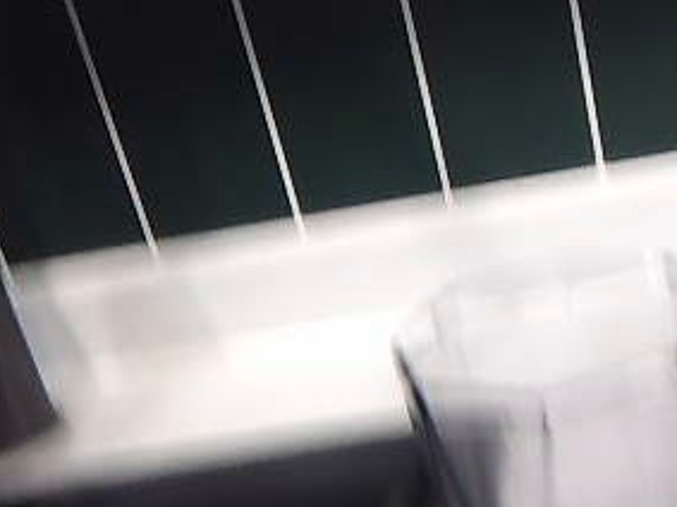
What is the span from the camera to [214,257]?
56.8cm

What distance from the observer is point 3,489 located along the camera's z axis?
18.55 inches

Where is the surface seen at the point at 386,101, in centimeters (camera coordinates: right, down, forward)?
(2.3, -7.4, 53.6)

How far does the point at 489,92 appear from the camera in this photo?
0.53m

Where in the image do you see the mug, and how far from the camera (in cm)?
(620, 491), 25.0 cm

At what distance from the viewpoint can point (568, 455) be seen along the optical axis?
0.807 feet

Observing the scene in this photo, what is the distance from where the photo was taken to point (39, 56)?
1.825 feet

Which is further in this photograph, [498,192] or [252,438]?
[498,192]

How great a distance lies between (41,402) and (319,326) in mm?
136

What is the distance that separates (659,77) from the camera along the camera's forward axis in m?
0.51

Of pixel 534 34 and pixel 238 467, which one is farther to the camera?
pixel 534 34

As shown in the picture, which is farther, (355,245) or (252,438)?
(355,245)

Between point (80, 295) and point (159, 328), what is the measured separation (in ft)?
0.14

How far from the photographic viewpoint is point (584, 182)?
1.724 feet

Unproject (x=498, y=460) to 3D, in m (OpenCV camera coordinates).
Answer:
(0.037, 0.049, 0.251)

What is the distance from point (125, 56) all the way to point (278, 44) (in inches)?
2.94

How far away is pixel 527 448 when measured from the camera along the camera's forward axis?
0.809ft

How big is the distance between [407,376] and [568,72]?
0.29 metres
